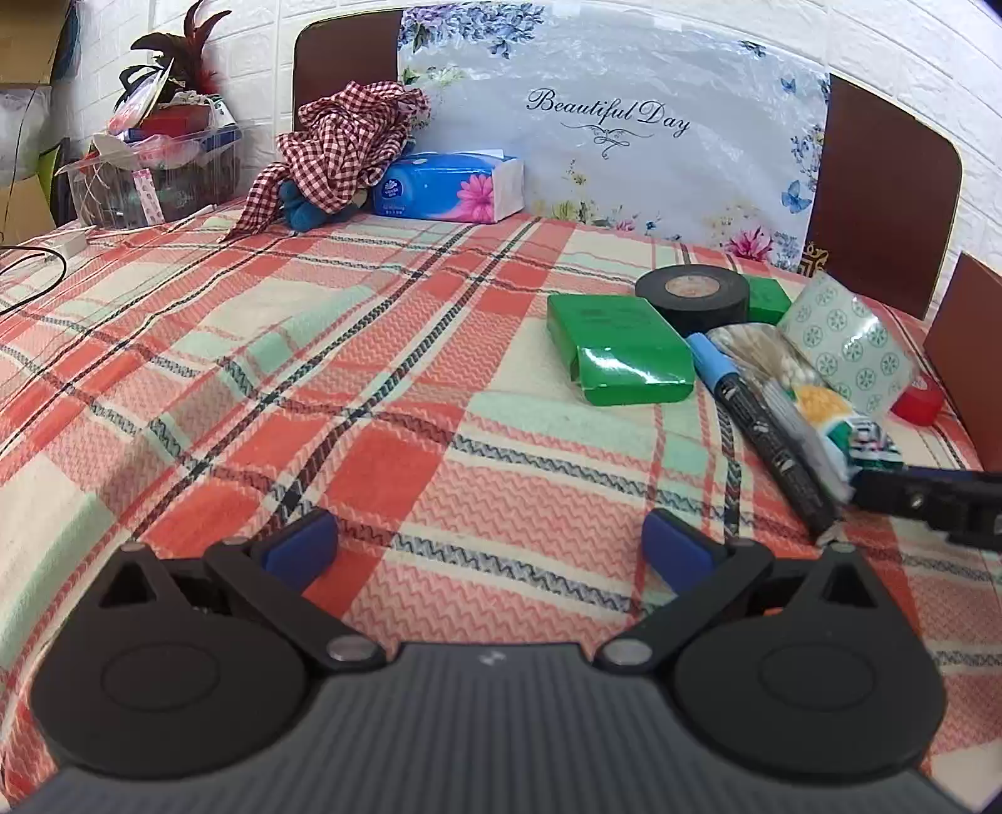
viewer distance to the black tape roll (centimeters): 25.5
the green box span across (centimeters): 6.4
the black tape roll located at [692, 301] to the printed snack packet located at [808, 389] dist (centimeters): 9.7
